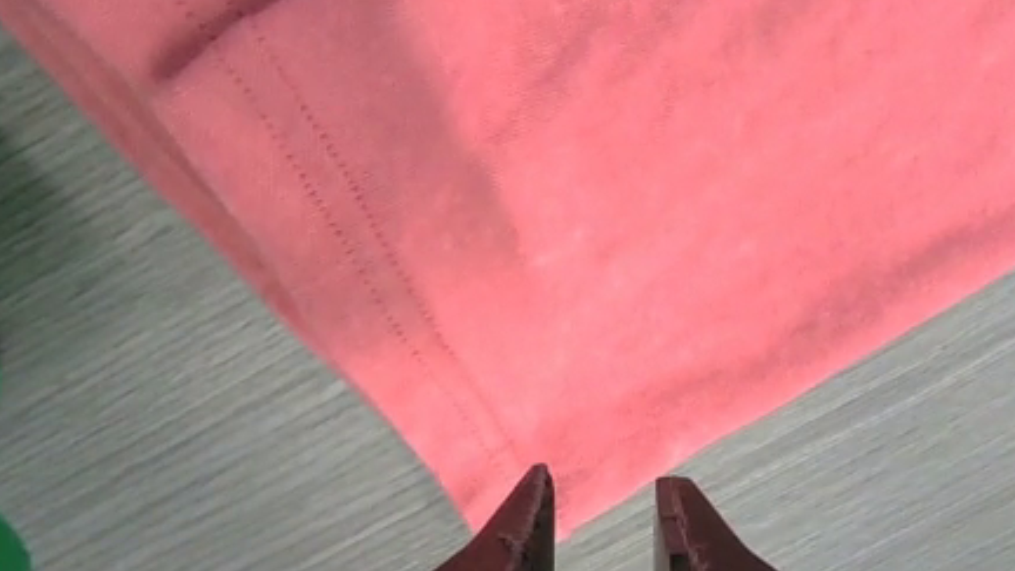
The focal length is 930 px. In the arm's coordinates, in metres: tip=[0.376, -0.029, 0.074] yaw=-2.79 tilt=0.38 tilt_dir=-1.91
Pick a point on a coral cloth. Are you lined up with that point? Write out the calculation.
Coral cloth: pixel (597, 121)
Where the gripper would land: (543, 312)
Gap right in the picture ≈ 0.012 m
Gap up in the picture ≈ 0.041 m
Picture right, in the arm's axes = (cos(yaw), sin(yaw)) = (cos(-2.79), sin(-2.79)) = (-0.939, -0.344)
Picture up, in the arm's axes = (-sin(yaw), cos(yaw)) = (0.344, -0.939)
Move = gap right * picture right + gap up * picture up = 0.012 * (-0.939, -0.344) + 0.041 * (0.344, -0.939) = (0.003, -0.043) m
Target = tip + move = (0.376, -0.029) + (0.003, -0.043) = (0.379, -0.072) m
Distance to move = sqrt(0.003^2 + (-0.043)^2) = 0.043 m
Lined up (within 0.02 m)? 0.043 >= 0.02, so no
